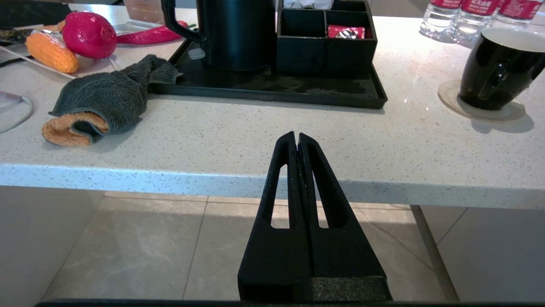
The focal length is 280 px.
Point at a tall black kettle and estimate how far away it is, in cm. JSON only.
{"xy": [235, 36], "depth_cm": 44.2}
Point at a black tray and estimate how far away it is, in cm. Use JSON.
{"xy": [349, 90], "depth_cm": 44.6}
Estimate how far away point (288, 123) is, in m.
0.385
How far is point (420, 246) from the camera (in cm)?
121.1
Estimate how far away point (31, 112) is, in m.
0.387
